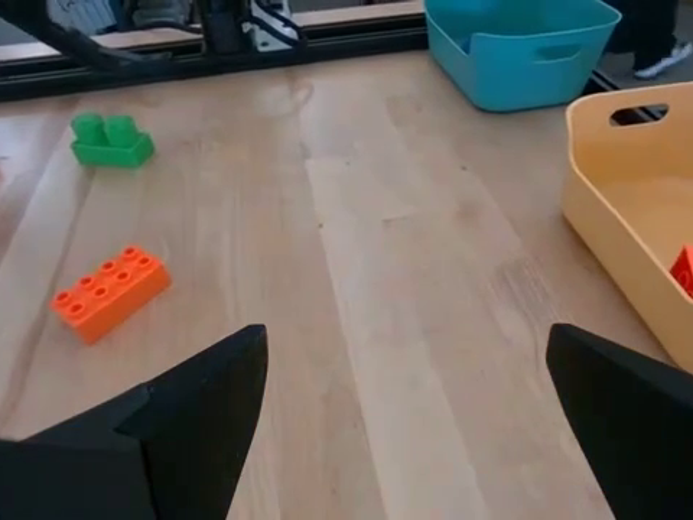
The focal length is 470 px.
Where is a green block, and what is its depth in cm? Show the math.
Position in the image: (109, 145)
Endpoints: (111, 165), (114, 116)
Span in pixels = sqrt((114 - 111)**2 + (165 - 116)**2) = 49 px
True span ~ 4.2 cm
Depth = focal length * true span / span in pixels = 470 * 4.2 / 49 = 40.3 cm
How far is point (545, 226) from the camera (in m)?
0.34
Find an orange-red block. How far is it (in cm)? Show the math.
Position in the image: (111, 291)
Endpoints: (97, 271), (129, 316)
Span in pixels = sqrt((129 - 97)**2 + (316 - 271)**2) = 55 px
True span ~ 3.5 cm
Depth = focal length * true span / span in pixels = 470 * 3.5 / 55 = 29.9 cm
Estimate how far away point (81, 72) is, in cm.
51.5
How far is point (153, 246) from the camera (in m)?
0.34
